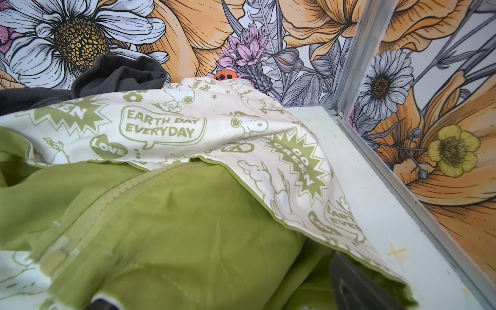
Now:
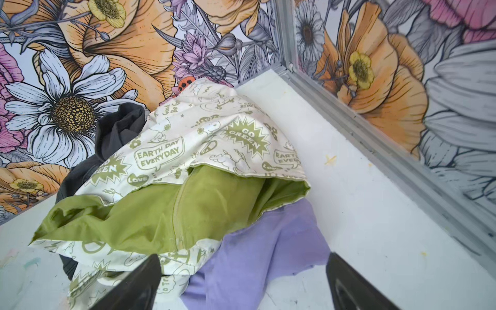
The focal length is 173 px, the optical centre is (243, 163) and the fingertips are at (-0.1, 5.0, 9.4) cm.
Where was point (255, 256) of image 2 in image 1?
out of view
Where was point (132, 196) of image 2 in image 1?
[83, 169]
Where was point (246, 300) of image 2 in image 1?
out of view
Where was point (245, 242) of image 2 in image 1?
out of view
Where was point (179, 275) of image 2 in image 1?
out of view
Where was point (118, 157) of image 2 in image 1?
[97, 102]
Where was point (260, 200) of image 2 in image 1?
[289, 277]
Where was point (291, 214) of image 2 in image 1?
out of view
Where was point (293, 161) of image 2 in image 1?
[355, 228]
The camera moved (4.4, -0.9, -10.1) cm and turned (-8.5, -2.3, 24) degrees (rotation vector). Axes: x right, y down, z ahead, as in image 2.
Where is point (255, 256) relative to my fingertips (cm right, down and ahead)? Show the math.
In image 1: out of view, so can't triangulate
Depth by eye ≈ 19.8 cm
Right of the camera ≈ 1.4 cm
Down from the camera ≈ 9.8 cm
From the fingertips = (right, down, depth) − fingertips = (1.4, 9.8, 19.8) − (-0.1, 5.0, 9.4) = (1.5, 4.8, 10.4) cm
Between the fingers? no
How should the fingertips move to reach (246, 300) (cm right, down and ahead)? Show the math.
In image 1: out of view, so can't triangulate
Depth by eye ≈ 19.6 cm
Right of the camera ≈ 0.4 cm
Down from the camera ≈ 14.3 cm
From the fingertips = (right, down, depth) − fingertips = (0.4, 14.3, 19.6) − (-0.1, 5.0, 9.4) = (0.5, 9.3, 10.2) cm
Between the fingers? no
